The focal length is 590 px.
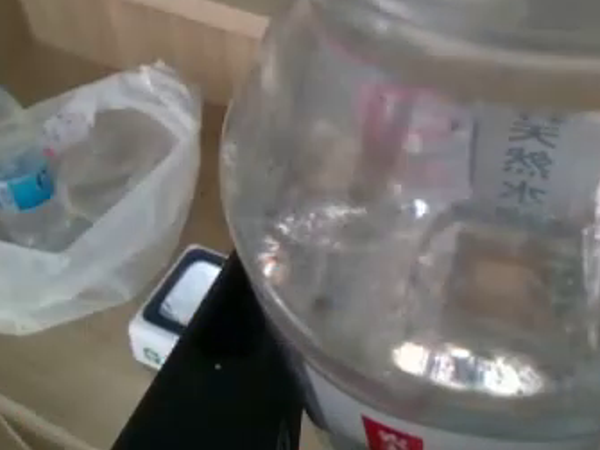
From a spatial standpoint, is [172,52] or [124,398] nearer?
[124,398]

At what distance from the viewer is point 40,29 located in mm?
980

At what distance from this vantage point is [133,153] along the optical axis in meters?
0.742

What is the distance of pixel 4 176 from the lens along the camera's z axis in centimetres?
64.9

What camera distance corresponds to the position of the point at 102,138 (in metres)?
0.744

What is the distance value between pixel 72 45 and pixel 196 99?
0.412 meters

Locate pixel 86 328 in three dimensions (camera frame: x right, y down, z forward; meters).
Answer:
(-0.212, 0.105, 0.642)

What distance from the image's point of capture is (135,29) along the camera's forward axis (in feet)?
2.849

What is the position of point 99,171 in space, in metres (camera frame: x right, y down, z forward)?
(-0.238, -0.066, 0.754)

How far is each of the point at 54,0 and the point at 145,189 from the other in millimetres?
482

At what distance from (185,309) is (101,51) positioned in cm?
54.4

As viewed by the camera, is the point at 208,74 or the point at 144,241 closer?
the point at 144,241

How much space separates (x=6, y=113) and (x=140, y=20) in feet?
1.014

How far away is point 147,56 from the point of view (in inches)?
34.99

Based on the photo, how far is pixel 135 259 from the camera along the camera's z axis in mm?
634

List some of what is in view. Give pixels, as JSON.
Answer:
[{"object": "held bottle", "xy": [516, 225]}, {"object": "bag", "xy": [33, 242]}]

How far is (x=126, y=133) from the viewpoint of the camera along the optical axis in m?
0.730

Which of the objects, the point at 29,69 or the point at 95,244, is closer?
the point at 95,244
